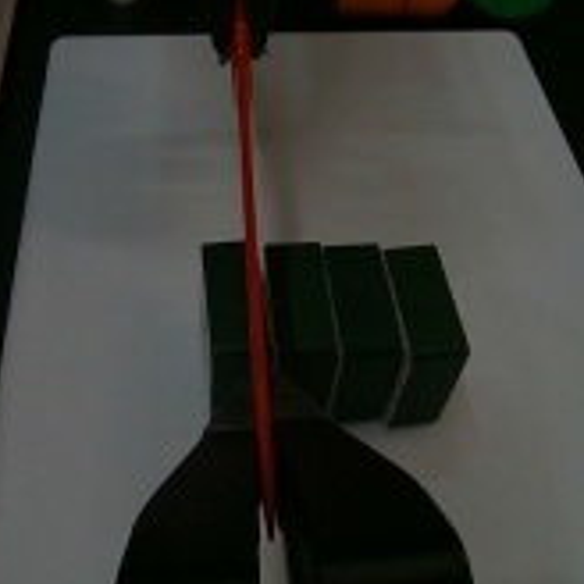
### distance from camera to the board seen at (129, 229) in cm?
Maybe 25.2cm.

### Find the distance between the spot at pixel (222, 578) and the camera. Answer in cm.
Somewhere near 7.1cm.

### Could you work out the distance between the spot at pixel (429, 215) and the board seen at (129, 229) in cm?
14.3cm

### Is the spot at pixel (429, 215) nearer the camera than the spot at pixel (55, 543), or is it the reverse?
Closer: the spot at pixel (55, 543)

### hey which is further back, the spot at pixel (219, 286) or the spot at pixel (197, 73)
The spot at pixel (197, 73) is the farther one.

